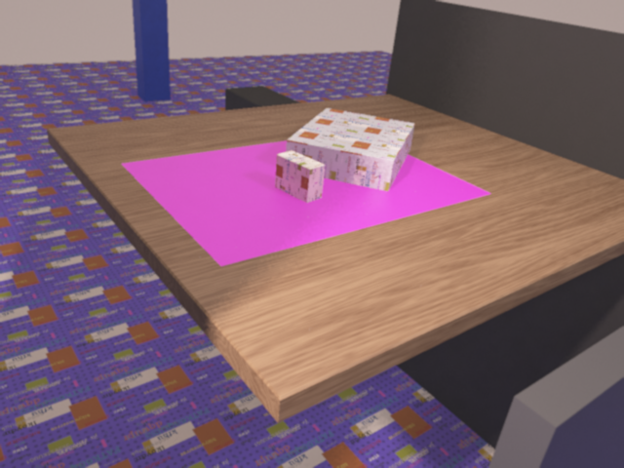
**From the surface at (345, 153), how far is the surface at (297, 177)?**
10.4 centimetres

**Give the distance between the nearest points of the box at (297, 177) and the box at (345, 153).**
4.5 centimetres

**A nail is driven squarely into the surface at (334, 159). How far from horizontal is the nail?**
0 degrees

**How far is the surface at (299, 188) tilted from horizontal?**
90 degrees

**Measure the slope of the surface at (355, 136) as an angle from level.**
0 degrees

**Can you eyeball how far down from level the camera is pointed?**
28 degrees

